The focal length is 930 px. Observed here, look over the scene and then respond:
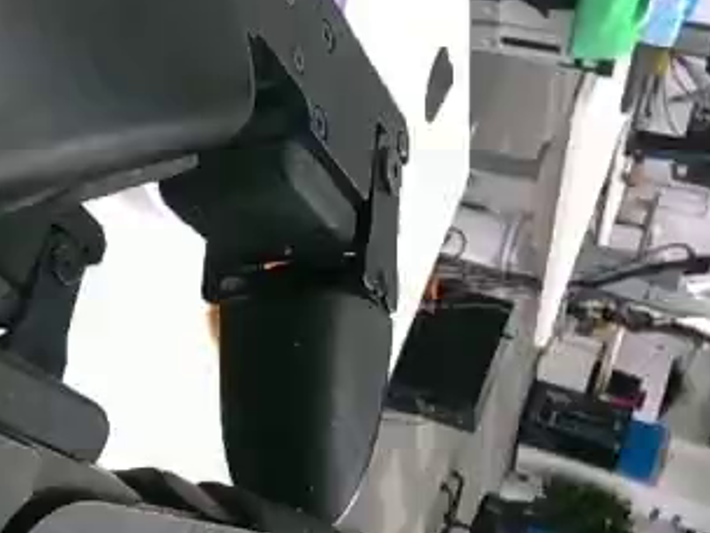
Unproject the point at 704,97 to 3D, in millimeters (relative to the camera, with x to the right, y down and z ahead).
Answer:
(854, -412, 2412)

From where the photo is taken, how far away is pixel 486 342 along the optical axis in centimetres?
276.6

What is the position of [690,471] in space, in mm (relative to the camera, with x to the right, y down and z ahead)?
(1730, 1068, 4840)

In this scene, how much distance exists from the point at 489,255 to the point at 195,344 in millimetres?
2315

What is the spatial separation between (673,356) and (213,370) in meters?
4.983

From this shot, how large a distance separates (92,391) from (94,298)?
1.49 inches

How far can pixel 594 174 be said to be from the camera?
1.539 meters

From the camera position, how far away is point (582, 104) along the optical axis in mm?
1189

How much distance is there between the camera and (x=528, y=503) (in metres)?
5.016

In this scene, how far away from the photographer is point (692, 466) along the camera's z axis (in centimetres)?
484.7

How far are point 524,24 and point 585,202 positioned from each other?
549 mm

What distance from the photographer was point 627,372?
16.708ft

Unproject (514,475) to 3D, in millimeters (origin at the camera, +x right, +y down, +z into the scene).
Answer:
(886, 1171, 5132)

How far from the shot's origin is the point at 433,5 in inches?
25.55

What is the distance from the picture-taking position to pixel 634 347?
514.1 cm

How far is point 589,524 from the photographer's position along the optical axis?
4.934 metres

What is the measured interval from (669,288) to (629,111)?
89.2cm

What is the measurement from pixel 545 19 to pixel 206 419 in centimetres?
75.6
